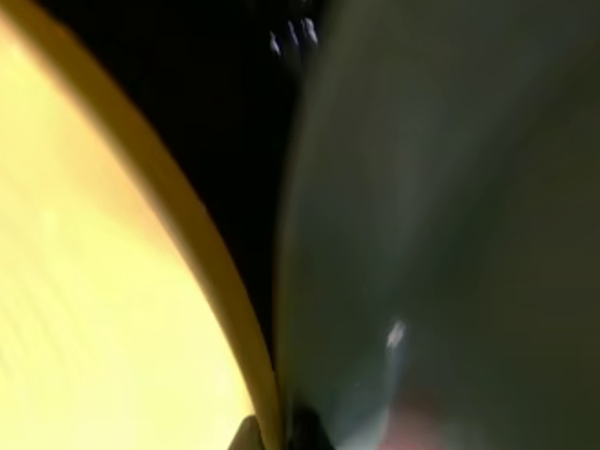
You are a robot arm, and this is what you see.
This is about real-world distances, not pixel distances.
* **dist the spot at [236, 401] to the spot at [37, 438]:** 4.8 centimeters.
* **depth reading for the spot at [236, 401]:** 10.1 centimeters.
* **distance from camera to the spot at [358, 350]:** 10.1 centimeters.
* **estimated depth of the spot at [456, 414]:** 10.2 centimeters.
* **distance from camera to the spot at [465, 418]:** 10.1 centimeters.
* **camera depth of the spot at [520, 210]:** 9.0 centimeters.
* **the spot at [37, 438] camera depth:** 11.7 centimeters.
